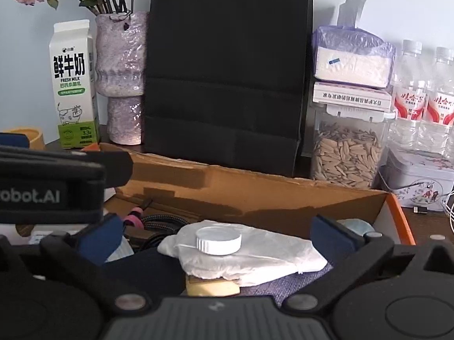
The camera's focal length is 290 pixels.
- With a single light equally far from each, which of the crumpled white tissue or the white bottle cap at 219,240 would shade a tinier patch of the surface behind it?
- the white bottle cap
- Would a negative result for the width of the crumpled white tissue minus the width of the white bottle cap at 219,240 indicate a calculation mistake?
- yes
